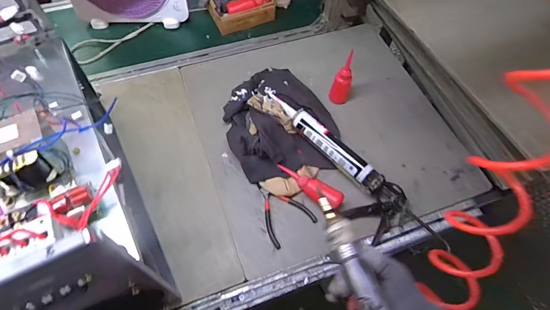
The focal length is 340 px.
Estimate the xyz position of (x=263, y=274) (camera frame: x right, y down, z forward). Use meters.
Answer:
(-0.022, 0.237, 0.678)

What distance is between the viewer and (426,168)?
32.80 inches

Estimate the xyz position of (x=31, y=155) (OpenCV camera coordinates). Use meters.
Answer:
(-0.302, 0.001, 0.426)

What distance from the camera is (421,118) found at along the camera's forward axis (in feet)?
2.994

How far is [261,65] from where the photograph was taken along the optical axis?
91.9 centimetres

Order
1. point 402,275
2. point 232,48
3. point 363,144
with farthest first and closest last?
point 232,48
point 363,144
point 402,275

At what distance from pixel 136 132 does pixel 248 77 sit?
31.5cm

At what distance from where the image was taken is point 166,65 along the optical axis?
0.968 m

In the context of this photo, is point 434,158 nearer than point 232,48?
Yes

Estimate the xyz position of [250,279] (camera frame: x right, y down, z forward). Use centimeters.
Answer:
(-4.8, 24.4, 67.3)

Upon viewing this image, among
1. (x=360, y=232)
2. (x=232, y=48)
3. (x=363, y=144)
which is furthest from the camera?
(x=232, y=48)

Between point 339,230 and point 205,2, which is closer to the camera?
point 339,230

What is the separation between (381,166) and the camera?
0.842 metres

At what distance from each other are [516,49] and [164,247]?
2.637ft

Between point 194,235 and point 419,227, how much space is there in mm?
475

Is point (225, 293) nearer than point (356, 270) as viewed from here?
No

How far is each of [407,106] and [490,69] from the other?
0.697 ft

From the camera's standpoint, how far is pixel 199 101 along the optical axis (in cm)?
87.7

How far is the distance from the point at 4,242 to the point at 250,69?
2.264 feet

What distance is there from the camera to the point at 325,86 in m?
0.922

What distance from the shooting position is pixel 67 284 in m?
0.357

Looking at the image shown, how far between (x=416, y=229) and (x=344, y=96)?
1.172 feet

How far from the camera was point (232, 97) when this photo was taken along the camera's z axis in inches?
32.99
